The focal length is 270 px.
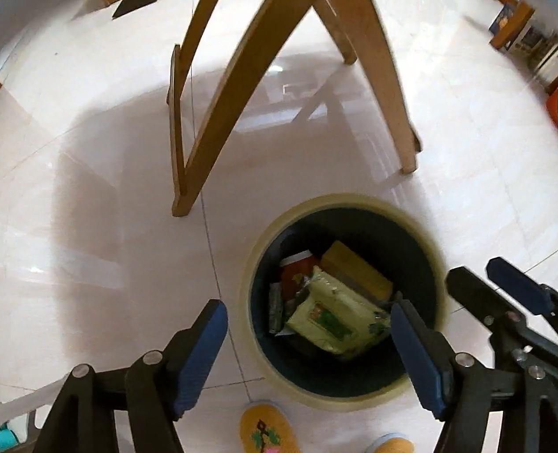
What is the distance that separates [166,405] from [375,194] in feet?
1.78

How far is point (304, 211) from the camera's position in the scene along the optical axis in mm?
295

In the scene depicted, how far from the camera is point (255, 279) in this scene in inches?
12.32

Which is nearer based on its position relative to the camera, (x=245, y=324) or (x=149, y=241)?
(x=245, y=324)

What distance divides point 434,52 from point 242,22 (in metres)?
0.66

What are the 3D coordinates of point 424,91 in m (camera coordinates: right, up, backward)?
(0.402, 0.392, -0.621)

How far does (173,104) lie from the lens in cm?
44.1

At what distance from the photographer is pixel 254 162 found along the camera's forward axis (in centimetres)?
56.7

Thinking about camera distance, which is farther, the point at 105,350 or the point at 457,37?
the point at 457,37

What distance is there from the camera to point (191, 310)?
496mm

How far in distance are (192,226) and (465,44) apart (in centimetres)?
119.0

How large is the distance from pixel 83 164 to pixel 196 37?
0.45 m

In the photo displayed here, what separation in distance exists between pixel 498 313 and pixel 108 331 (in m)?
0.65

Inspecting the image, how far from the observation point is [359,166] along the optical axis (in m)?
0.56

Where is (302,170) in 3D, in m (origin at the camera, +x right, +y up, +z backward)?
(0.047, 0.118, -0.560)

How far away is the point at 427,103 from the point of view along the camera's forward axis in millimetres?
608

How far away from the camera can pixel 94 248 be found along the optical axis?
53.0cm

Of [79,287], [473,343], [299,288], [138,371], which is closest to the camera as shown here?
[138,371]

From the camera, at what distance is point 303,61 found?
0.65m

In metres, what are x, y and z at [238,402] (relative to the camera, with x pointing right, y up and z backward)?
(-0.088, -0.342, -0.448)

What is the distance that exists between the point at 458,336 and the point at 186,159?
712 mm

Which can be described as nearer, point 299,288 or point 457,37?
point 299,288

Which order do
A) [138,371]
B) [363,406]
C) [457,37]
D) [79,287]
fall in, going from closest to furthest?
[138,371]
[363,406]
[79,287]
[457,37]
